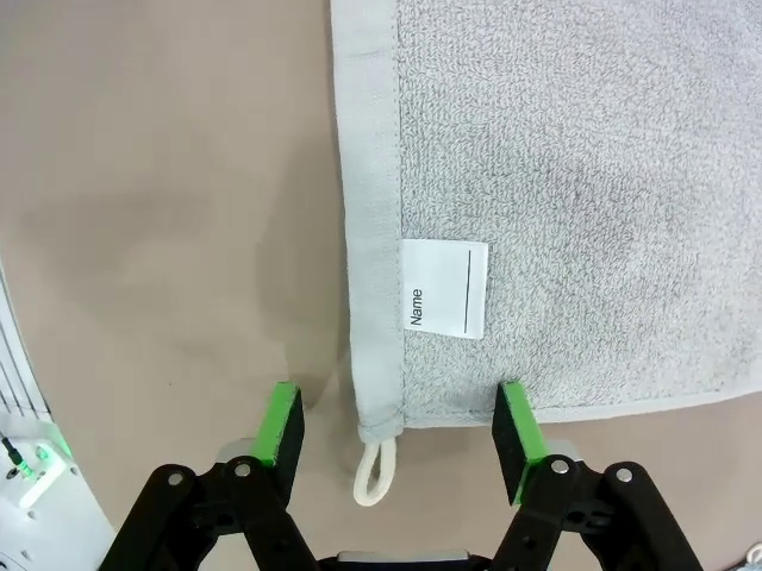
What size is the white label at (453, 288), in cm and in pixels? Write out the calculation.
Real size ~ 2.7 cm
Edges: (401, 286), (485, 290)
Apparent size = sqrt((485 - 401)**2 + (290 - 286)**2) = 84 px
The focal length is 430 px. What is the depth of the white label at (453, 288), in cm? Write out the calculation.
Distance = focal length * real size / apparent size = 430 * 2.7 / 84 = 13.8 cm
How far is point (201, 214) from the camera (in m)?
0.132
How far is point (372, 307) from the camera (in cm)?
14.2
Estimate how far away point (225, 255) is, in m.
0.137
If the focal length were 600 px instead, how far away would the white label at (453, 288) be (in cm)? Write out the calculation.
Distance = focal length * real size / apparent size = 600 * 2.7 / 84 = 19.3 cm
